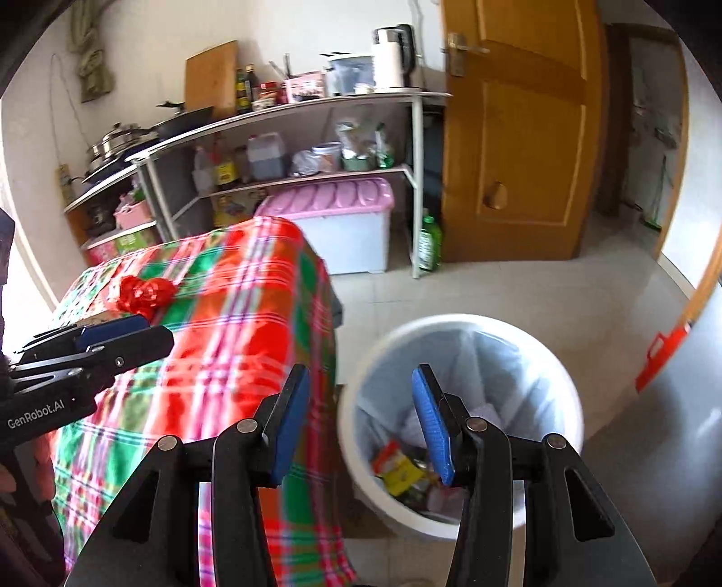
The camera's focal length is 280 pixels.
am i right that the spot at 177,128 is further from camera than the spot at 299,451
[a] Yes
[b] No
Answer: a
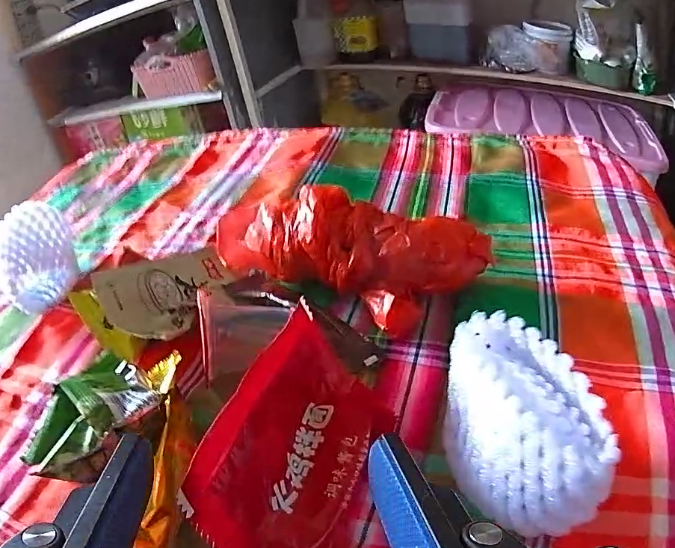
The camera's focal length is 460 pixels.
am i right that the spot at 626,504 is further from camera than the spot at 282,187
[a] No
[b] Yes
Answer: a
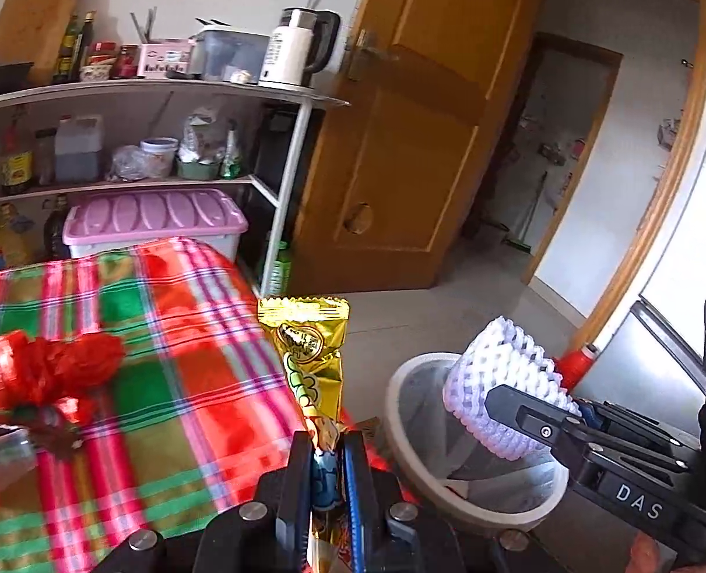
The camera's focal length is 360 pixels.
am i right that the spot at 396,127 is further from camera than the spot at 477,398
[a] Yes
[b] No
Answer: a
